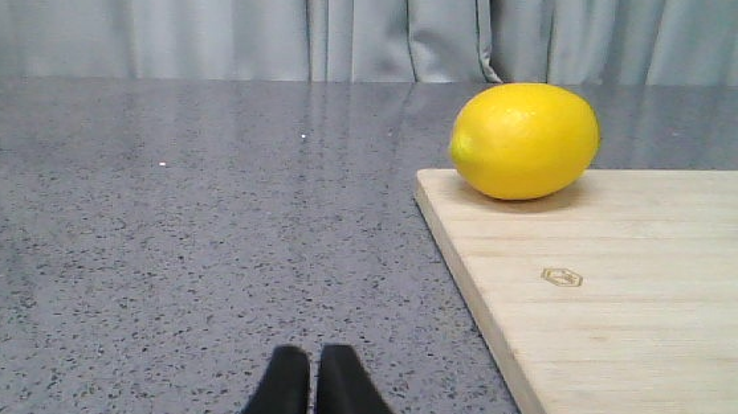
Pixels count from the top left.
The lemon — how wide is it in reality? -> 0.079m
